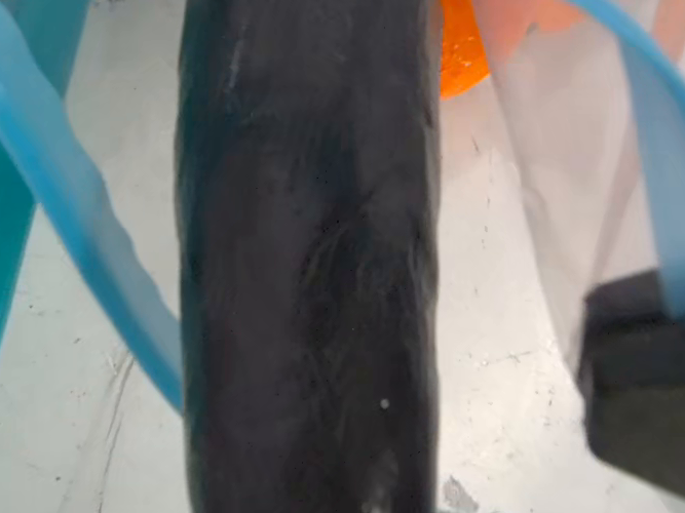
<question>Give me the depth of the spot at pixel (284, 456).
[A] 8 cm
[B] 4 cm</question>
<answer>A</answer>
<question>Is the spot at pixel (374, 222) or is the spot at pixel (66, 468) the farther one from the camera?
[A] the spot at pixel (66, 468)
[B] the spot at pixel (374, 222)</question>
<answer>A</answer>
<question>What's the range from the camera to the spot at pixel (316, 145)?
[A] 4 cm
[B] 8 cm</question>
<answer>B</answer>
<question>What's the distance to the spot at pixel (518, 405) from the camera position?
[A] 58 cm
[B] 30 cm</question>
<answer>B</answer>
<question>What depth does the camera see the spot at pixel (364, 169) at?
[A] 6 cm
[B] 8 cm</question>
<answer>B</answer>
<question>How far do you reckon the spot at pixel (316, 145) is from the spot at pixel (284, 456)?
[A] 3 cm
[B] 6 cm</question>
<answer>A</answer>
